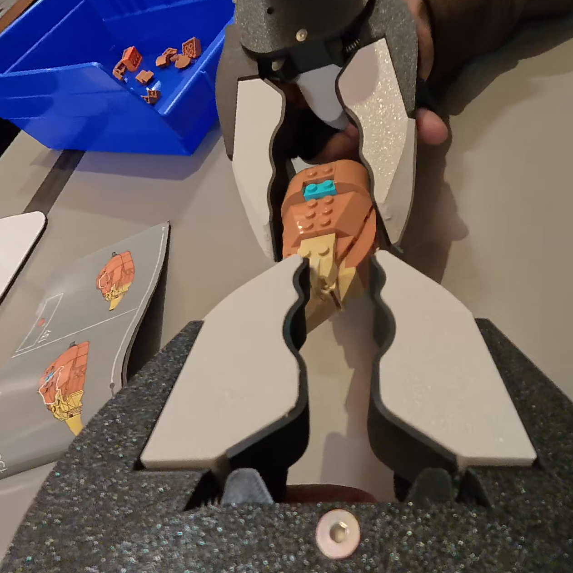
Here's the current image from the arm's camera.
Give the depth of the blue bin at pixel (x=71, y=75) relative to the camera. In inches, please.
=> 12.7 in
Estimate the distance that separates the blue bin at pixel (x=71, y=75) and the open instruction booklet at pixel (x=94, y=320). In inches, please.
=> 7.8 in
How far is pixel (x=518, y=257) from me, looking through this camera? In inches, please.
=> 7.2 in
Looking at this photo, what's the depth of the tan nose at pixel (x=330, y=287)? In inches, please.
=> 5.7 in
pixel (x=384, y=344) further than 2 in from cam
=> yes
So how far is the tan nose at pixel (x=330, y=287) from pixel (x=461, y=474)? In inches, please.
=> 3.6 in
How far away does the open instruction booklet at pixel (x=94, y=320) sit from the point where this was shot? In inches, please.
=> 11.4 in
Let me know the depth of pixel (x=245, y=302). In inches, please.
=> 4.1 in
